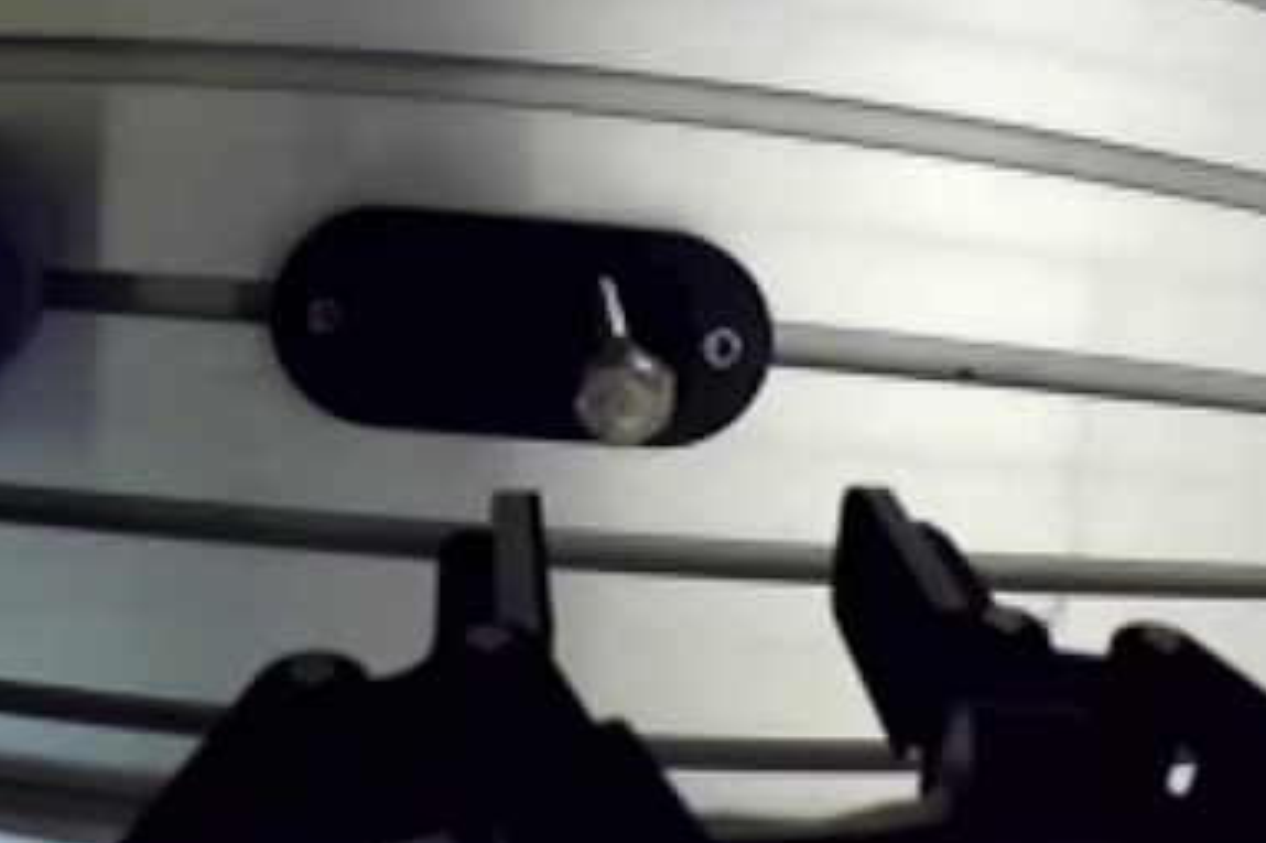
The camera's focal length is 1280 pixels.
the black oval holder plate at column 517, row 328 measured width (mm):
45
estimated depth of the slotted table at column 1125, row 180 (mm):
268
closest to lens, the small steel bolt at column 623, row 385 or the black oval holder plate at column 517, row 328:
small steel bolt
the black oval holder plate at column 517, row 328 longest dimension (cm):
11
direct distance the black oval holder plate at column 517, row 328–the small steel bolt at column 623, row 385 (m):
0.04
